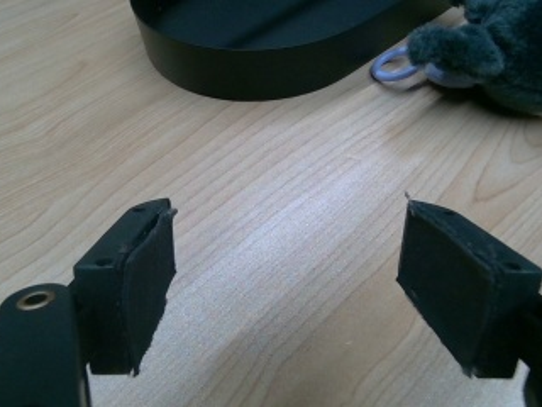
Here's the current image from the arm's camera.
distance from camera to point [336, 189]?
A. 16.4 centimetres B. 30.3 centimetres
A
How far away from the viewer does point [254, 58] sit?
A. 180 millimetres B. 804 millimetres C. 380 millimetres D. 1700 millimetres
A
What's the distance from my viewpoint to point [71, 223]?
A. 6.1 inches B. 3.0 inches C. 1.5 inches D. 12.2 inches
A
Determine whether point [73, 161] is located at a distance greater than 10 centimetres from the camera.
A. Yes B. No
A
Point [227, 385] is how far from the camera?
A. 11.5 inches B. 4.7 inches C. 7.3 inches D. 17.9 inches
B
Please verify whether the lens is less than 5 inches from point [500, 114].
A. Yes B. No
B
